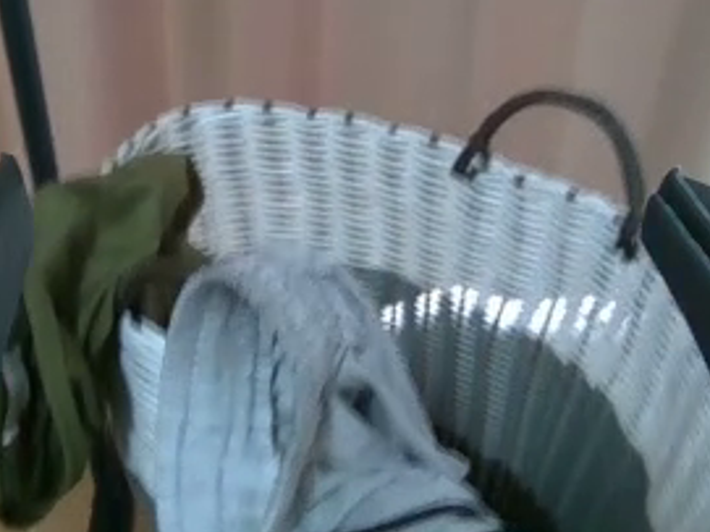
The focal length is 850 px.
Prompt: What's the z-distance of the point at column 596, row 300 from the camera? No need to be exact. Don't use digits.
Response: six hundred seventeen millimetres

Prompt: How far is the point at column 420, row 281 from where the picture was taken? No need to be exact. Don't use digits.
Response: seven hundred fourteen millimetres

Prompt: Give me the depth of the point at column 281, row 520. No need to be exact. Don't use digits.
Response: three hundred fifty millimetres

